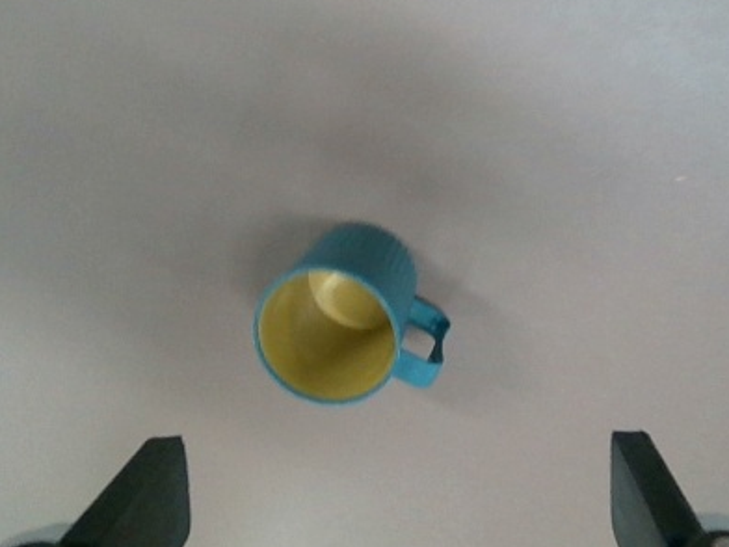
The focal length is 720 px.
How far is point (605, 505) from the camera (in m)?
0.497
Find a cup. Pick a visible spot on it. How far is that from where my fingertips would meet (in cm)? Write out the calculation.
Where the fingertips would meet: at (399, 445), depth ≈ 16.4 cm
Cup: at (333, 319), depth ≈ 48.4 cm
Ahead = object depth − fingertip depth = 48.4 − 16.4 = 32.0 cm
Right of the fingertips ≈ -6.5 cm
Down from the fingertips ≈ 3.1 cm
Distance = √(ahead² + right² + down²) = √(32.0² + (-6.5)² + 3.1²) = 32.8 cm
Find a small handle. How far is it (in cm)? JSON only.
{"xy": [419, 371], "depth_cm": 40.2}
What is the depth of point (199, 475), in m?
0.529
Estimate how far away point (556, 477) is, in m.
0.497
